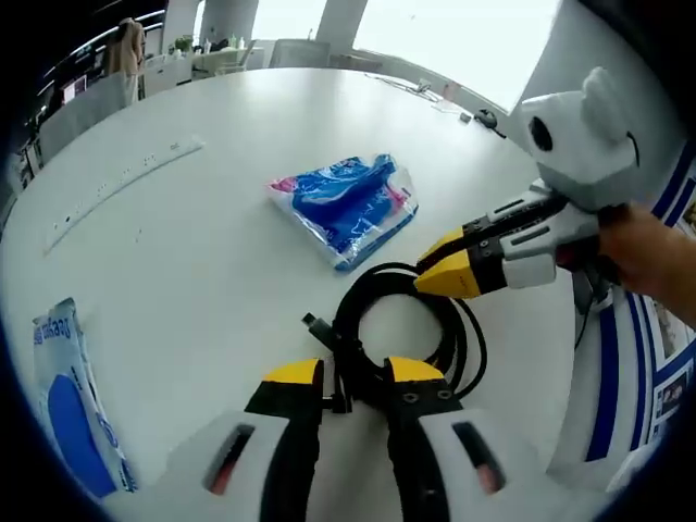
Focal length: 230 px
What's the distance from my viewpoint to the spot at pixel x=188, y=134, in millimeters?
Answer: It's about 244 mm away.
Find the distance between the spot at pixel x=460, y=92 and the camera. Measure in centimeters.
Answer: Roughly 145.5 cm from the viewpoint.
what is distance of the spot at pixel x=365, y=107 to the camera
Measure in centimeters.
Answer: 46.8 cm, roughly.
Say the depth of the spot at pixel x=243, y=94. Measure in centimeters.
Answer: It's roughly 38.6 cm from the lens.
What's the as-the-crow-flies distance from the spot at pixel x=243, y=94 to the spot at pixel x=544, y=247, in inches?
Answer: Just about 23.7 in.
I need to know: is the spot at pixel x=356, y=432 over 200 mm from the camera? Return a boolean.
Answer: False
